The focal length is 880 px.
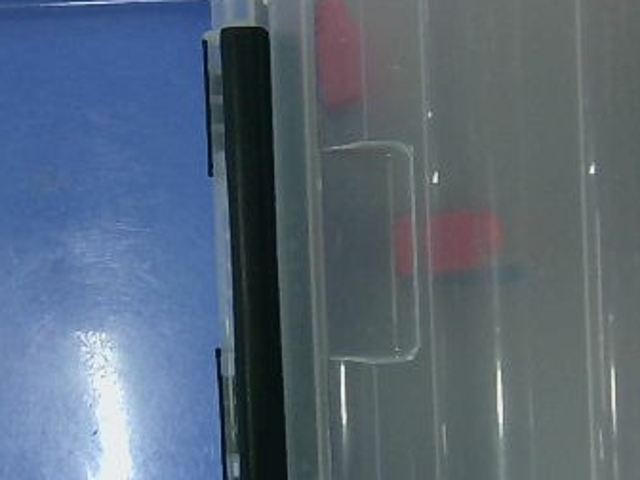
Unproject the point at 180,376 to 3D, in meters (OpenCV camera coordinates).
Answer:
(-0.080, 0.078, 0.503)

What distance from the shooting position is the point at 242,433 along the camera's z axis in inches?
13.15

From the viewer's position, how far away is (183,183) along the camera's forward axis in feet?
1.65

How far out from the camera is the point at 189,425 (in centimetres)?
50.3

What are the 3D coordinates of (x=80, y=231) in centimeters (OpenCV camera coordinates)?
(-13.6, -0.5, 50.1)

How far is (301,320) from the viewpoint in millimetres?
340

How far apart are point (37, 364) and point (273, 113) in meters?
0.25

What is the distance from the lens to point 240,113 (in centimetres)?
33.5

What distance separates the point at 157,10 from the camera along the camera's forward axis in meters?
0.51

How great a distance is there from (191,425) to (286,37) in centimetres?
25.3

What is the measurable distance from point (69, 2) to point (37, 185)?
4.14 inches

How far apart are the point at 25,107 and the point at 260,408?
262 mm

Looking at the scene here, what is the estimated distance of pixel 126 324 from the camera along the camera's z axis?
1.645 ft

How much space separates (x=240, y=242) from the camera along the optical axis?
0.33m

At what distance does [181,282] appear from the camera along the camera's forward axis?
1.651 ft

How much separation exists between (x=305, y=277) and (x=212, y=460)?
0.670ft

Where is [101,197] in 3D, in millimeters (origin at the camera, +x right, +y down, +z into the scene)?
(-124, -24, 502)

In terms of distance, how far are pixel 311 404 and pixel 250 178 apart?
0.09 metres
